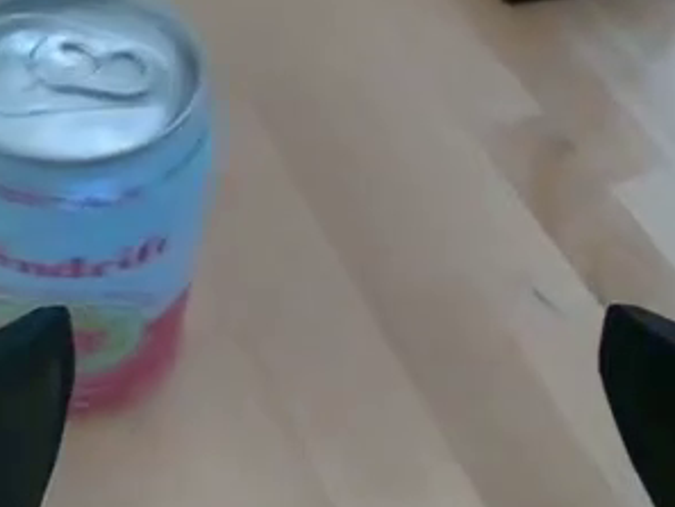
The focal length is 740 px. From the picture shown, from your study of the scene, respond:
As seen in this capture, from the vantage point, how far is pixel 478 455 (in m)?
0.262

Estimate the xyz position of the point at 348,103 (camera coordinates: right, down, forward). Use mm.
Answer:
(5, -69, 340)

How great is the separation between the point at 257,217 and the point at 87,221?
148 mm

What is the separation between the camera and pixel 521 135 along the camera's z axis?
358 millimetres

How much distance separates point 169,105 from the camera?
0.149 meters

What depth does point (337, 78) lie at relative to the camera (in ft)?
1.140

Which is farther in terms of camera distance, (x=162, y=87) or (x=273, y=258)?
(x=273, y=258)

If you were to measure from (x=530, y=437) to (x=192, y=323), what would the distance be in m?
0.126

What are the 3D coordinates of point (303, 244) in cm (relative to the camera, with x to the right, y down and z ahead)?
(-1.4, -0.4, 29.2)

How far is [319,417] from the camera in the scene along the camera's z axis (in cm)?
25.5

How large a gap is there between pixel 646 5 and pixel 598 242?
0.642ft

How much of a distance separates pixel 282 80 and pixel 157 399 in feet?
0.532

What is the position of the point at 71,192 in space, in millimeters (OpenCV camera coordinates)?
(-52, -12, 141)

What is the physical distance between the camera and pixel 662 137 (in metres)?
0.383

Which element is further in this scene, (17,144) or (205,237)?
(205,237)

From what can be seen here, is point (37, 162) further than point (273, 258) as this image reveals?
No

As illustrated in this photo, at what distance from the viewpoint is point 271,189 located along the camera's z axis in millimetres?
302

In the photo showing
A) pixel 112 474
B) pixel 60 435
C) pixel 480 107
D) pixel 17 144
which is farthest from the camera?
pixel 480 107

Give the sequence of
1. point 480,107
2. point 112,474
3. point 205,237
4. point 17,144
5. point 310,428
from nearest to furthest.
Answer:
1. point 17,144
2. point 112,474
3. point 310,428
4. point 205,237
5. point 480,107

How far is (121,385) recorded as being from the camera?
0.767ft

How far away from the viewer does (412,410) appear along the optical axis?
26.6 centimetres

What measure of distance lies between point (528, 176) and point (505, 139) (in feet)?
0.072

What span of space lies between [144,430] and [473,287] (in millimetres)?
140
